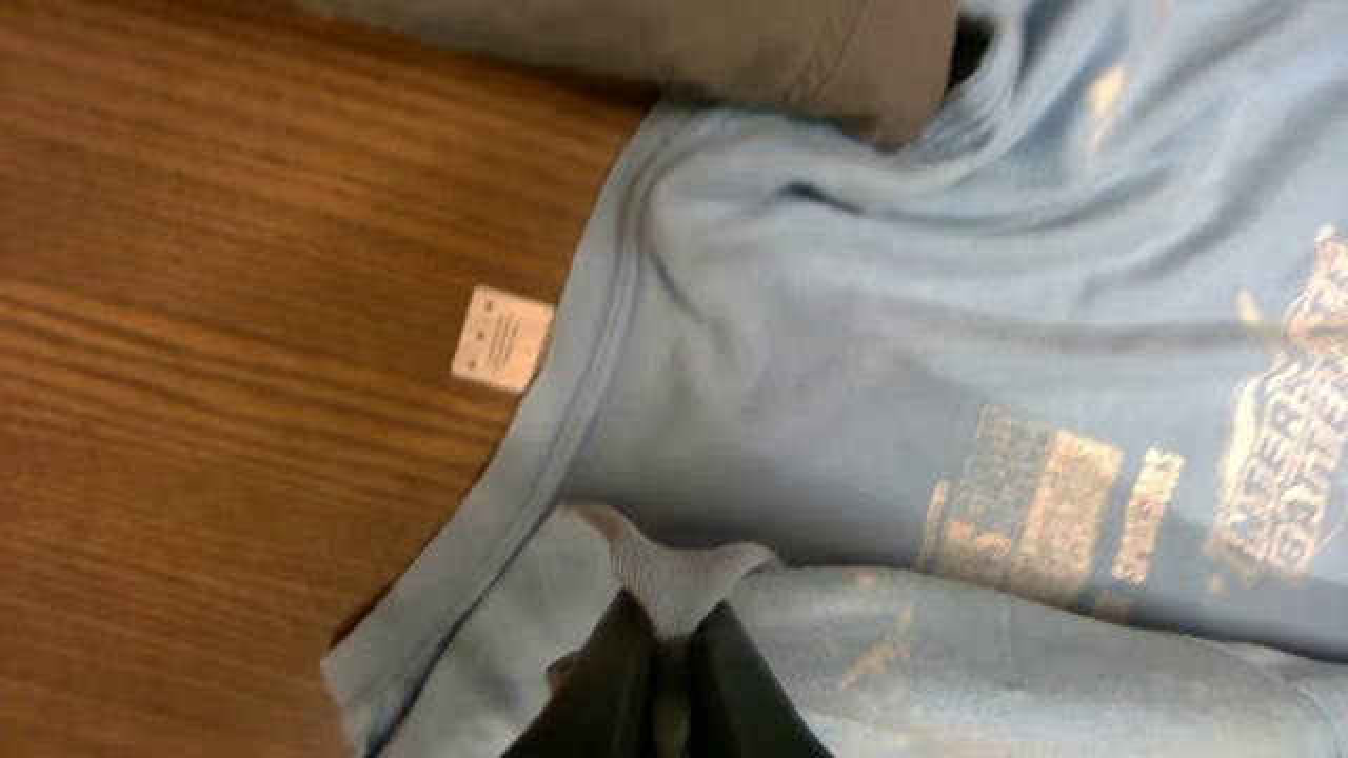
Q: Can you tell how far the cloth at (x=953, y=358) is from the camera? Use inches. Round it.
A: The depth is 8 inches.
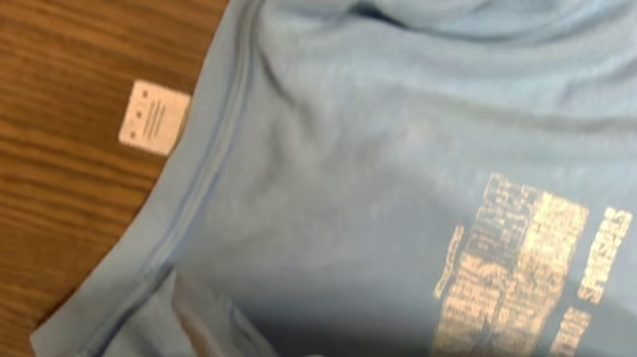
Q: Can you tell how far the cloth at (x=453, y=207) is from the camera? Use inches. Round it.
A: The depth is 9 inches.
